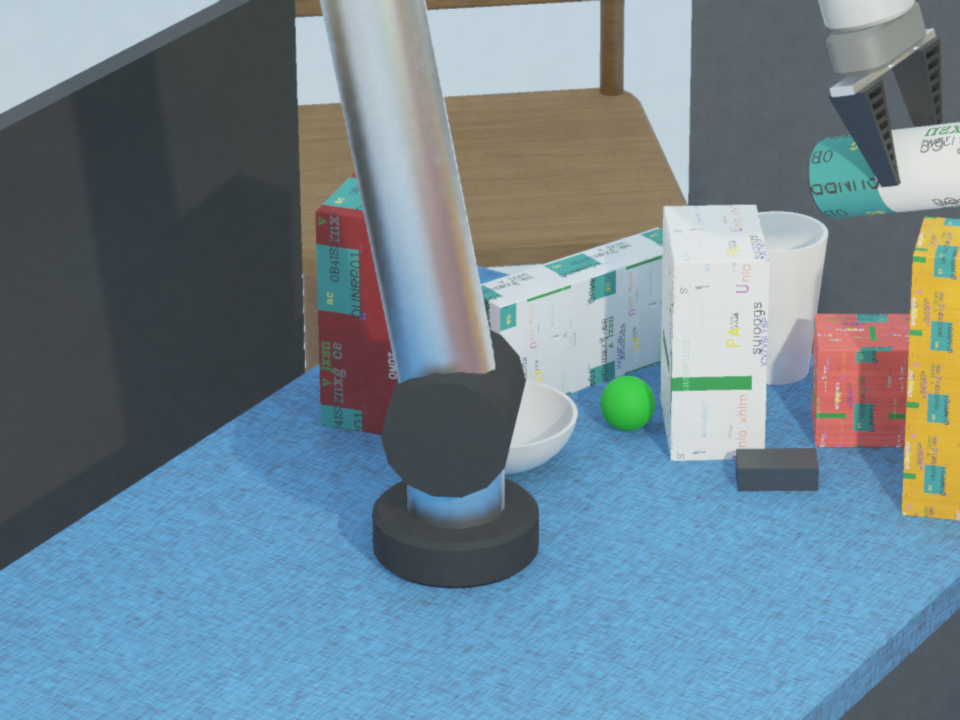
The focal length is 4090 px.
**Question:** The ball located at (627, 403) nearer to the lens than the surface at (13, 57)? Write 1 for yes and 0 for no.
**Answer:** 1

**Question:** Of the block located at (777, 469) and the surface at (311, 43), which one is farther from the camera?
**Answer:** surface at (311, 43)

**Question:** If I'm looking through this camera, how far away is the box located at (713, 331)? Give it in meters.
**Answer:** 2.87

**Question:** Tell me the distance from the viewpoint to the surface at (518, 307). Give it in meters.
**Answer:** 2.95

**Question:** Ranking the surface at (654, 153) and the surface at (513, 282) by distance from the camera, which comes out farther?
**Answer:** surface at (654, 153)

